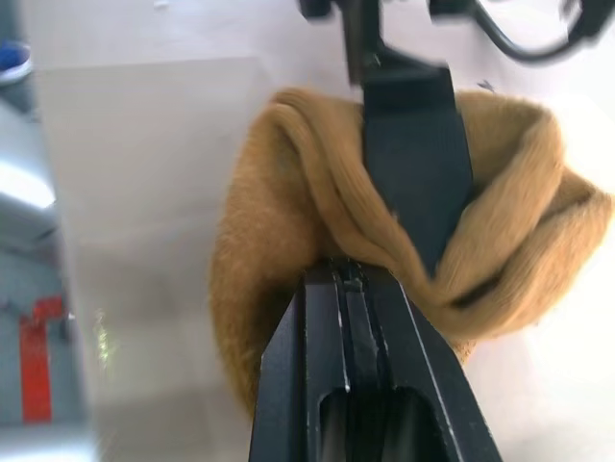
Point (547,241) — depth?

about 8.5cm

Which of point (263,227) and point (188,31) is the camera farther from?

point (188,31)

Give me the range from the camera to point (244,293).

about 8.3cm

